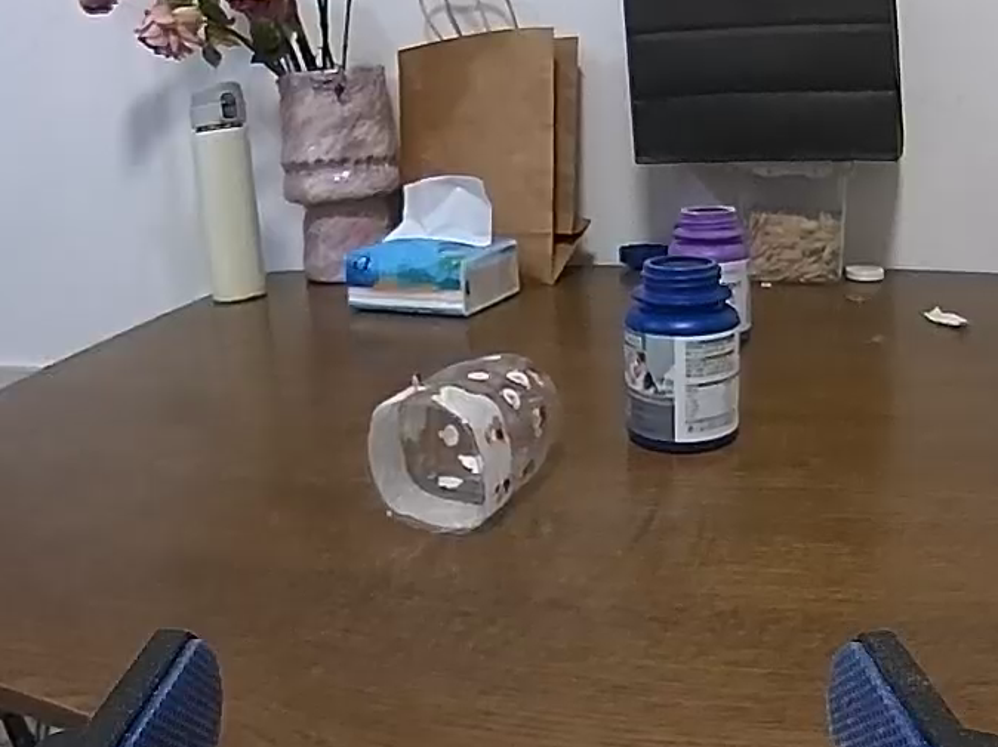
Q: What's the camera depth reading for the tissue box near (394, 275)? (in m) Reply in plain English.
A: Estimated at 0.802 meters.
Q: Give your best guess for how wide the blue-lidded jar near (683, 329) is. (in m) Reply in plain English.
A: About 0.060 meters.
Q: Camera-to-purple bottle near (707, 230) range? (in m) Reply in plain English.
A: Somewhere near 0.642 meters.
